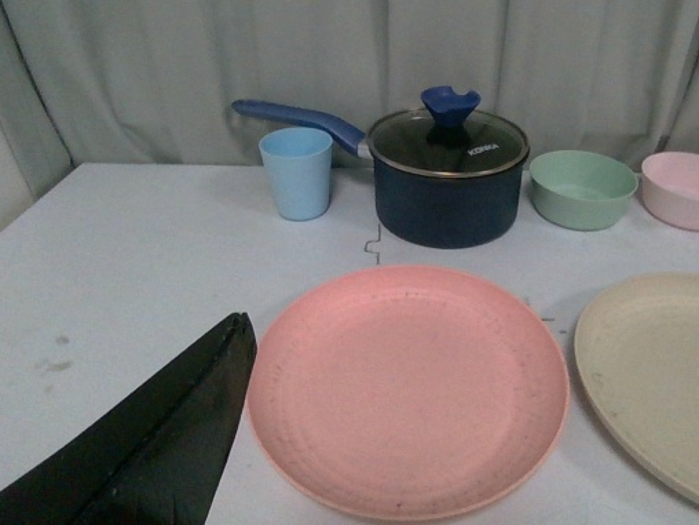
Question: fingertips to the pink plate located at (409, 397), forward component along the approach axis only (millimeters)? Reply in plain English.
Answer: Ignoring sideways offset, the pink plate located at (409, 397) is ahead of the fingertips along the tool axis by 201 mm.

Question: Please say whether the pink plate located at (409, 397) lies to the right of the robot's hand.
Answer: Nope.

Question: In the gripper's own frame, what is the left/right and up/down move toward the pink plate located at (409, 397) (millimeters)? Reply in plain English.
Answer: The in-plane displacement from the gripper axis to the pink plate located at (409, 397) amounts to 14 mm left and 258 mm down.

